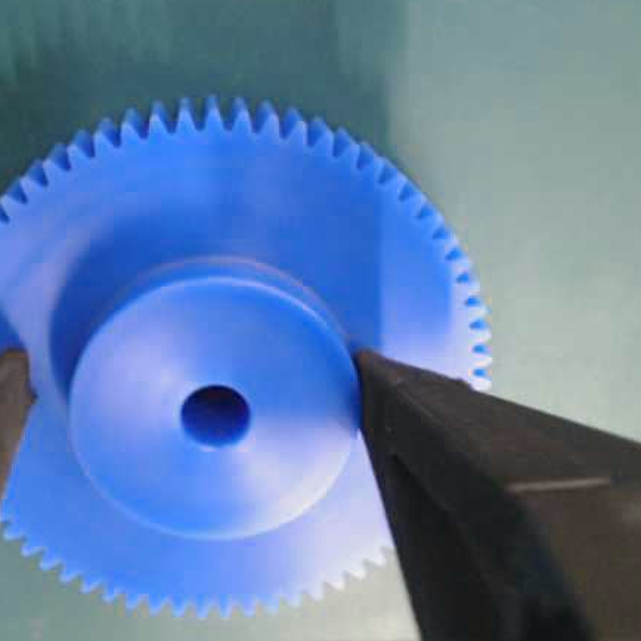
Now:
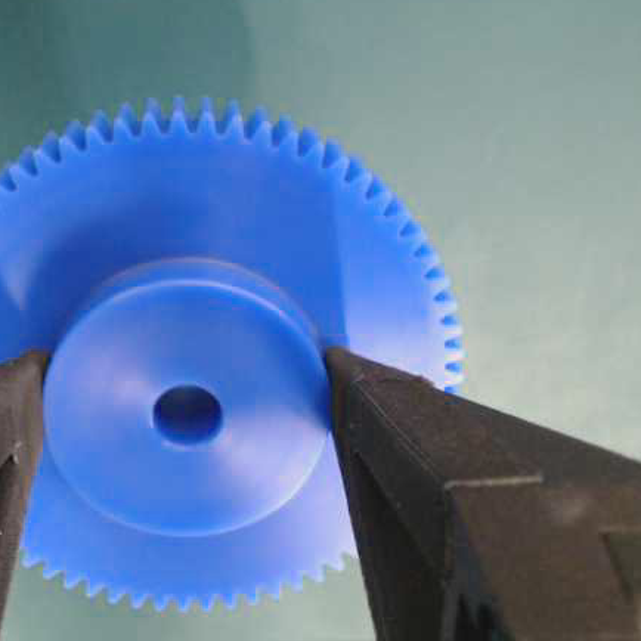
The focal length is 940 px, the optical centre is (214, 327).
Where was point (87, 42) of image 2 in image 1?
out of view
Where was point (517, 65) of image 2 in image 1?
out of view
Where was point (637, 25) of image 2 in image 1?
out of view
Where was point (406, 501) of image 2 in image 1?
on the gripper
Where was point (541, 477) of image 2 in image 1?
on the gripper
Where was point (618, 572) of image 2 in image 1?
on the gripper
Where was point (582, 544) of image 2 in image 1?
on the gripper
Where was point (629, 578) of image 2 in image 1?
on the gripper
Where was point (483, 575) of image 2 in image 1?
on the gripper
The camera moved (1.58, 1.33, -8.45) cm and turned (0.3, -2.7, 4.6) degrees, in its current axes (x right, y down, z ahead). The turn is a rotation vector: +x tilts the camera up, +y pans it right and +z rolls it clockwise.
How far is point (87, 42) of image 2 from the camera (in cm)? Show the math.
In image 1: out of view, so can't triangulate
Estimated depth ≈ 24.5 cm
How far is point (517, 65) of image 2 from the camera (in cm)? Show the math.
In image 1: out of view, so can't triangulate
Estimated depth ≈ 24.7 cm
